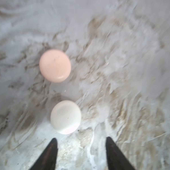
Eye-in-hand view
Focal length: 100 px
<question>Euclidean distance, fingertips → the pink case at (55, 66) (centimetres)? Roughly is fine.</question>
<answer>11cm</answer>
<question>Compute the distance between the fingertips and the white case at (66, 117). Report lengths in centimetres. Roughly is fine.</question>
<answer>7cm</answer>
